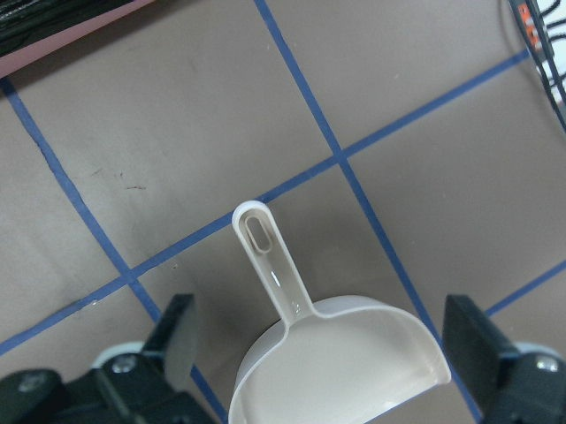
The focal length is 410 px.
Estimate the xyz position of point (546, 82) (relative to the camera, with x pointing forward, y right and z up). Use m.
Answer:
(0.432, 0.275, 0.136)

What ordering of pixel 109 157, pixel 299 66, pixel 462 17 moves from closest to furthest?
pixel 109 157, pixel 299 66, pixel 462 17

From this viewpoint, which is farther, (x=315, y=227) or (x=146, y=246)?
(x=315, y=227)

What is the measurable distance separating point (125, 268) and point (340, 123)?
250 mm

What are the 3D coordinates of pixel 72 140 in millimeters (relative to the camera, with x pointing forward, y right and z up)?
(367, -192, 64)

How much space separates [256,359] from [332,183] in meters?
0.18

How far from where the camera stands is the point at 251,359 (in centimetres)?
38.5

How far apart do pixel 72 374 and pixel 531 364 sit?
397mm

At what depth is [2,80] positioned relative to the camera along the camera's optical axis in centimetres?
35.4

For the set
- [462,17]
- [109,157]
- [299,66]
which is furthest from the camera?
[462,17]

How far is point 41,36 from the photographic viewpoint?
12.69 inches

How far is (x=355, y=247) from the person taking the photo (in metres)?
0.42

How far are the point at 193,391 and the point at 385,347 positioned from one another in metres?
0.20

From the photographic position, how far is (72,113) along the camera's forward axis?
14.39 inches

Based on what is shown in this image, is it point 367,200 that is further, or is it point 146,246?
point 367,200

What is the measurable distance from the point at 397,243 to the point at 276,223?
13.0 centimetres

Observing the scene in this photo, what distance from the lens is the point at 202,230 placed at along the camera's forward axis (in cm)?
39.0

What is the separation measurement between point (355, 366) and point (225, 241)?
0.622 ft

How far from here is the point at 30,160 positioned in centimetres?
36.2

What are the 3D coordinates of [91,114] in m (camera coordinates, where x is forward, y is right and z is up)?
(0.368, -0.176, 0.087)

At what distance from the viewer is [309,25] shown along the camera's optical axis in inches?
15.63

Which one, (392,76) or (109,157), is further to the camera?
(392,76)

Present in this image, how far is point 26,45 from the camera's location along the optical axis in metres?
0.32
